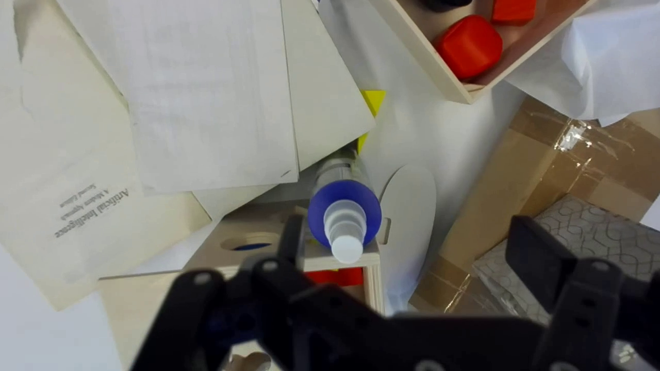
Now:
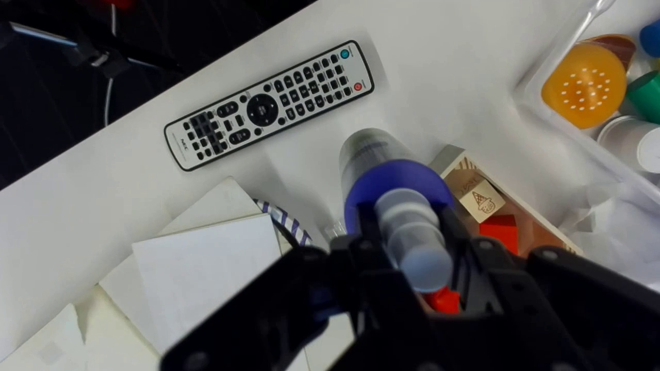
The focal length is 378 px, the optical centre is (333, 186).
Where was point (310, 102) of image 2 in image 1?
out of view
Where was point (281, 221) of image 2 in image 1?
out of view
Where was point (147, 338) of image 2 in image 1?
[107, 63]
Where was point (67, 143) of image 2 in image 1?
out of view
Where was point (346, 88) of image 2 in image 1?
out of view
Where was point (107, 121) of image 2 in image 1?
out of view
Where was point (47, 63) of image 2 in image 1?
out of view
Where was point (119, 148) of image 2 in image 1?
out of view
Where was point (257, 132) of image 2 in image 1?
out of view
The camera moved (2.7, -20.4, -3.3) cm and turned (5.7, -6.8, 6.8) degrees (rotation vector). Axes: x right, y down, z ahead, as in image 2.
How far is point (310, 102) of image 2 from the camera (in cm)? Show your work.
In image 1: out of view, so can't triangulate
Depth by eye ≈ 35.3 cm
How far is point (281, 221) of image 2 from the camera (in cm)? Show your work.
In image 1: out of view, so can't triangulate
Depth by eye ≈ 35.2 cm
